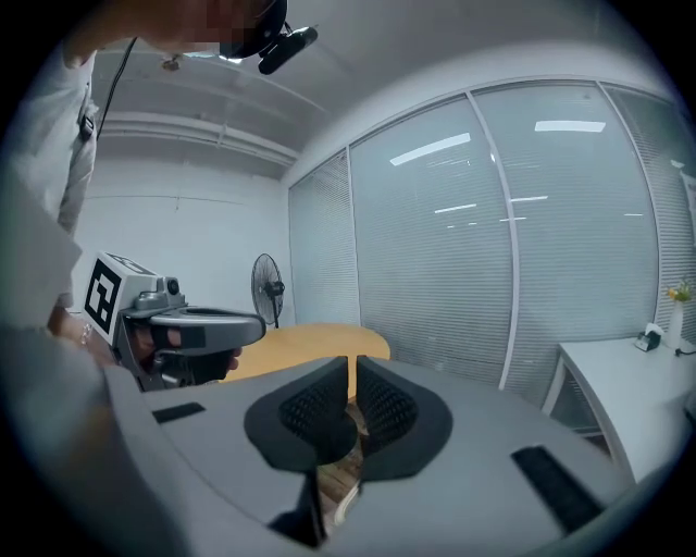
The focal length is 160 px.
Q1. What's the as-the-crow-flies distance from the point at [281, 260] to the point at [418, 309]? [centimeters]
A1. 170.5

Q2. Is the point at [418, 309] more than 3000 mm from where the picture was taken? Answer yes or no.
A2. No

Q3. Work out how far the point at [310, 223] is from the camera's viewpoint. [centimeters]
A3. 168.8

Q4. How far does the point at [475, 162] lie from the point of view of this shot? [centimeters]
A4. 70.2

